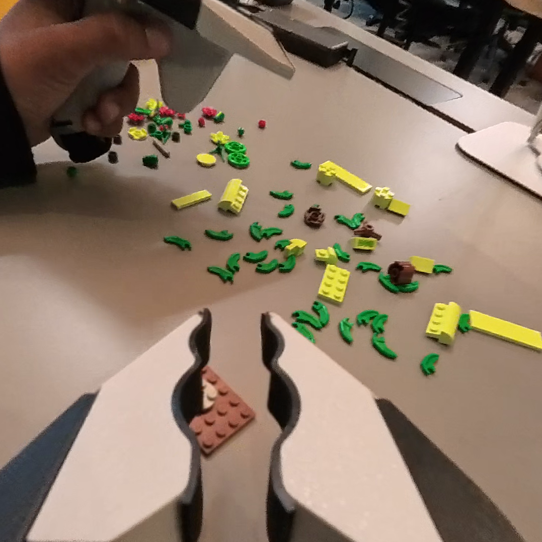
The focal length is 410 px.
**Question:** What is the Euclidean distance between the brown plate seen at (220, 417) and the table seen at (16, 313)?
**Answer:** 12.1 cm

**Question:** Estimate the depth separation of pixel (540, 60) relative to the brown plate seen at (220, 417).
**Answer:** 359.1 cm

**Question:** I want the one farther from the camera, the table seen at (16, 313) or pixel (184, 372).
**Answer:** The table seen at (16, 313)

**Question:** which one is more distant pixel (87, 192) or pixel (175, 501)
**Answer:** Pixel (87, 192)

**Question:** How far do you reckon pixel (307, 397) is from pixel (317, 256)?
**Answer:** 20.1 cm

